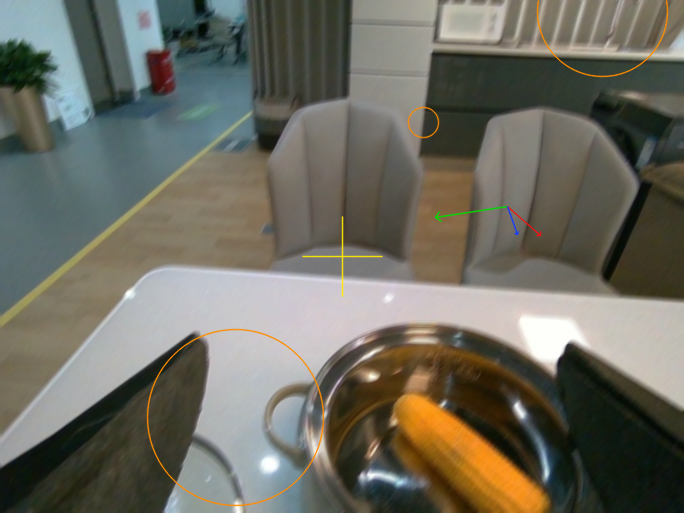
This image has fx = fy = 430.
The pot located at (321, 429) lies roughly 280 mm from the fingertips.
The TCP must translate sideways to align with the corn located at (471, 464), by 107 mm right.
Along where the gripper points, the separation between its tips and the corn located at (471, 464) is 159 mm.
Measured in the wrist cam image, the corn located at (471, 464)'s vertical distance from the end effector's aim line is 274 mm down.
